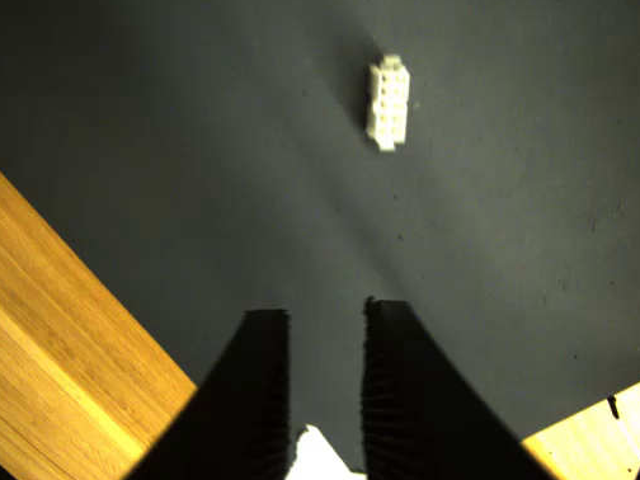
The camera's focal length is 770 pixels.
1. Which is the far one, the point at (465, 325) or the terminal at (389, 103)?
the point at (465, 325)
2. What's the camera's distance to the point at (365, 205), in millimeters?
281 millimeters
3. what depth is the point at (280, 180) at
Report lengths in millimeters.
275 millimeters
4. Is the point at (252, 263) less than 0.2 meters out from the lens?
no
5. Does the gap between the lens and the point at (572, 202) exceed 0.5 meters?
no
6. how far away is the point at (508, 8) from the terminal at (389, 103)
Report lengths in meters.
0.05 meters
